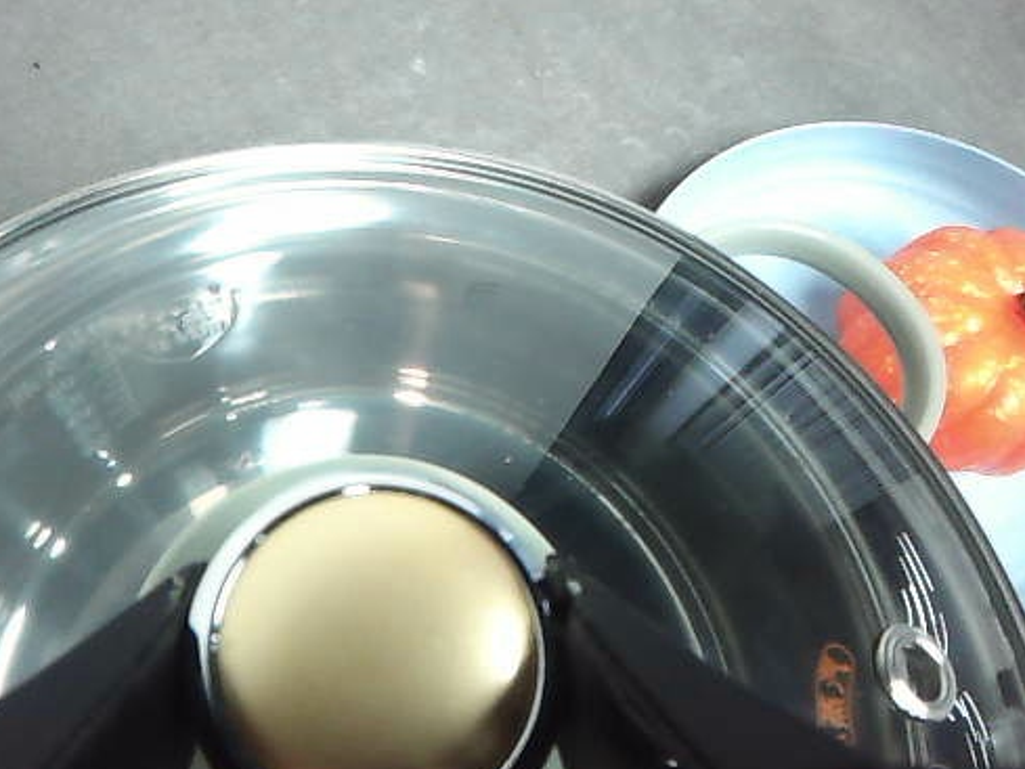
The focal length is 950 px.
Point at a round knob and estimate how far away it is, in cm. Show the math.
Pixel: (380, 669)
Endpoints: (214, 654), (539, 654)
Size in the image = 539 − 214 = 325 px
Physical size ≈ 3.6 cm
Depth = focal length × physical size ÷ size in the image = 950 × 3.6 ÷ 325 = 10.5 cm
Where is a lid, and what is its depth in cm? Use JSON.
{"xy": [179, 336], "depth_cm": 20.7}
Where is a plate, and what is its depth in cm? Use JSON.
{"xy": [877, 183], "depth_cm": 37.3}
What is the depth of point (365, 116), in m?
0.386
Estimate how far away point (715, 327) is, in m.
0.201
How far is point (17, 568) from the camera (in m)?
0.210
